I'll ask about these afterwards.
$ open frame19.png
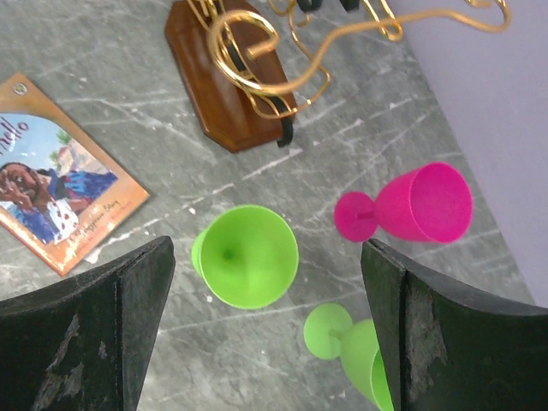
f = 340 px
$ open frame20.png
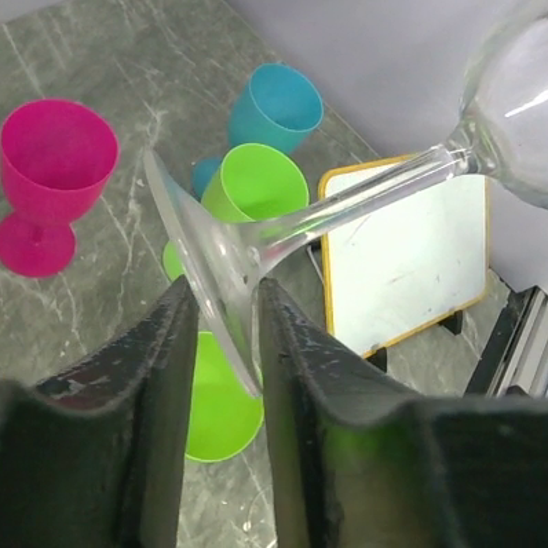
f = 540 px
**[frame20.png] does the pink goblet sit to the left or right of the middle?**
left

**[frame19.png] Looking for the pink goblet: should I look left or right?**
right

